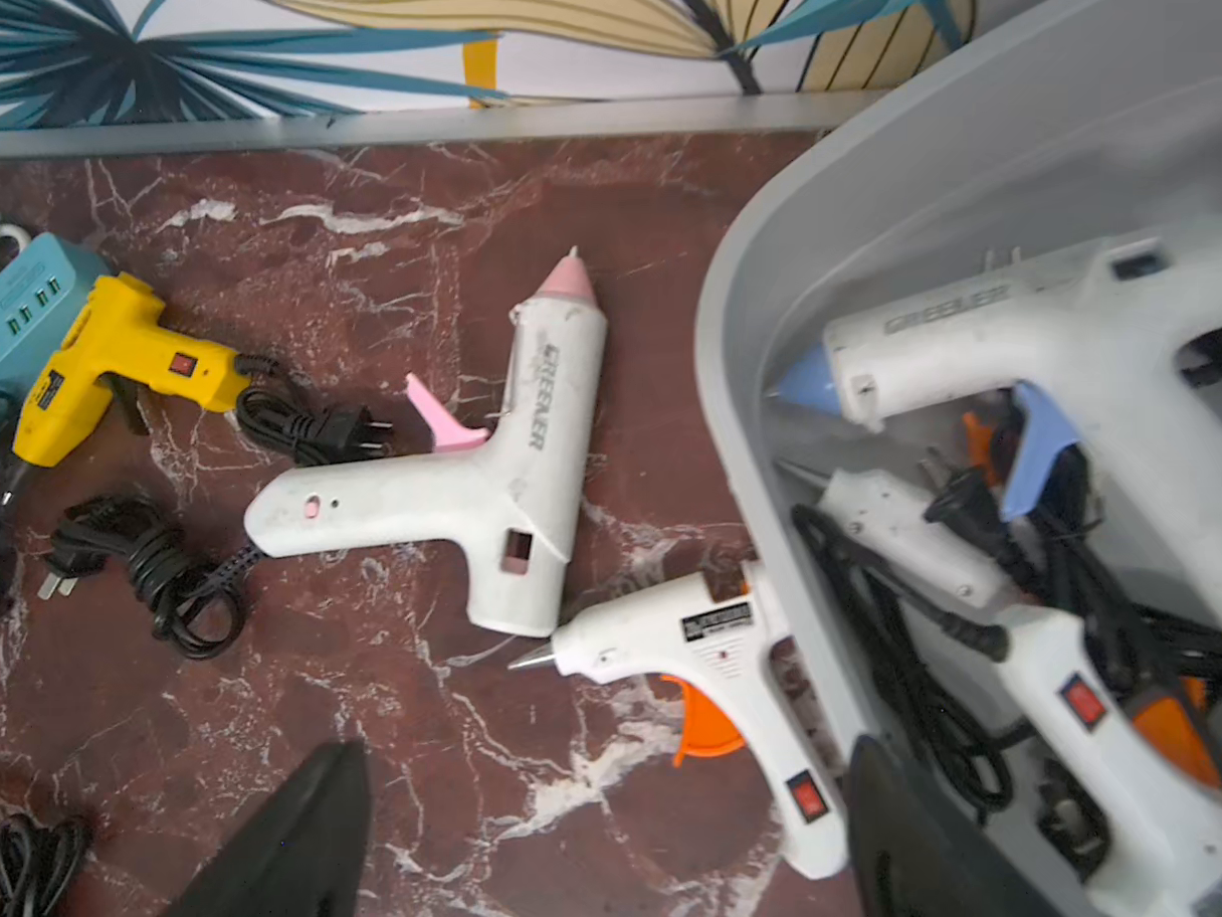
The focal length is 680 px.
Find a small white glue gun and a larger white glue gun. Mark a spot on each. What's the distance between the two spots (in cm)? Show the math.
Small white glue gun: at (695, 642), depth: about 27.9 cm
Larger white glue gun: at (479, 476), depth: about 29.6 cm
Difference in the image plane: about 11.1 cm
Depth difference = 29.6 - 27.9 = 1.7 cm
Straight-line distance = sqrt(difference in the image plane^2 + depth difference^2) = sqrt(11.1^2 + 1.7^2) = 11.2 cm
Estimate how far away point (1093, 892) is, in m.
0.22
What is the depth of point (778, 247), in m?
0.26
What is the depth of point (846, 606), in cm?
26.8
